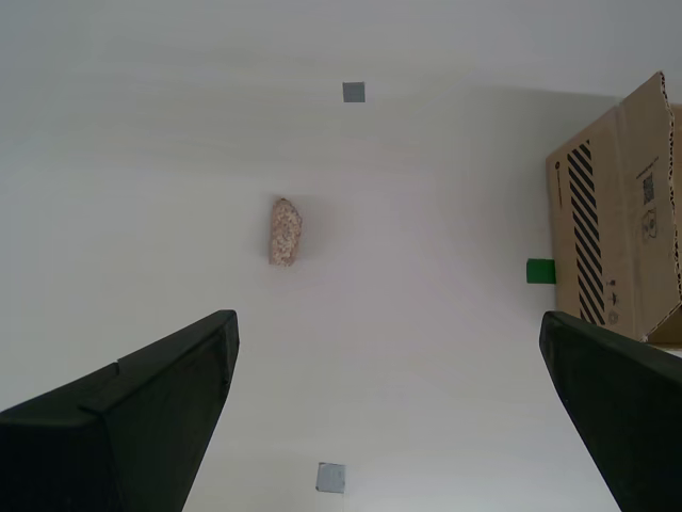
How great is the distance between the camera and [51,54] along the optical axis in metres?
0.414

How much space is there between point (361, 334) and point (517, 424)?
16.7 cm

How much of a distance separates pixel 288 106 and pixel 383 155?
4.29 inches

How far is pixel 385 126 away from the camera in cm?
43.6

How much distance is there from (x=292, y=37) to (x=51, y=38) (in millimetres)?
239

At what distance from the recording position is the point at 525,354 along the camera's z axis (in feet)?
1.327

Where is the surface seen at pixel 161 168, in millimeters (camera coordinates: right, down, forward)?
(-183, -90, 405)

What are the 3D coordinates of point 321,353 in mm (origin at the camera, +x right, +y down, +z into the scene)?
(-27, 85, 387)

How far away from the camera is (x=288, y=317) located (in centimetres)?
39.0

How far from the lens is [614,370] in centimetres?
8.0

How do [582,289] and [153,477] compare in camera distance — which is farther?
[582,289]

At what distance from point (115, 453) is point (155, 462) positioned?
0.039ft

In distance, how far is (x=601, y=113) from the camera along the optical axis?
460 mm

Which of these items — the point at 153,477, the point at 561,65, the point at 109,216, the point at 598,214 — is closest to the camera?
the point at 153,477

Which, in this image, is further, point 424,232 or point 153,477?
point 424,232

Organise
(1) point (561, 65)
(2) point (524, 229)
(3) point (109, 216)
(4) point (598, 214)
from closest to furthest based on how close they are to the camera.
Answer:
(4) point (598, 214)
(3) point (109, 216)
(2) point (524, 229)
(1) point (561, 65)

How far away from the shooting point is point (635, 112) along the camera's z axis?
0.310 meters

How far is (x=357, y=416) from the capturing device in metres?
0.380

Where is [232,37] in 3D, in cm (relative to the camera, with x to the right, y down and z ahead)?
(-12.4, -23.4, 43.9)

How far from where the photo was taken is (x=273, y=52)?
0.439m

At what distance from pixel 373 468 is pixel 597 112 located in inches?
17.26

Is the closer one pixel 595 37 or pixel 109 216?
pixel 109 216

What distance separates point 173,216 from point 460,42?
359 millimetres
